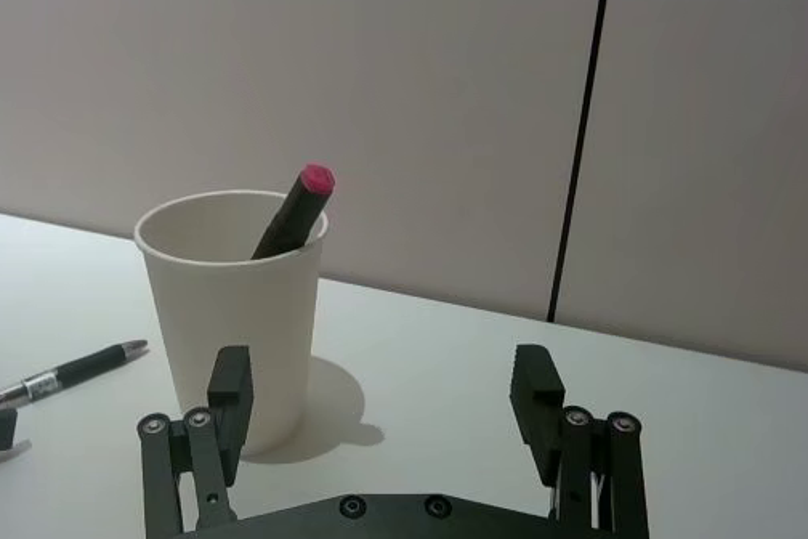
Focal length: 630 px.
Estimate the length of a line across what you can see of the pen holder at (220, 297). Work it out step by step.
Actual size ≈ 7.3 cm
Edge pixels: (157, 310), (311, 330)
Size in pixels = √((311 − 157)² + (330 − 310)²) = 155 px
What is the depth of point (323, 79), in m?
0.429
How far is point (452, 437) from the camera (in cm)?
32.7
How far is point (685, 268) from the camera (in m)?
0.391
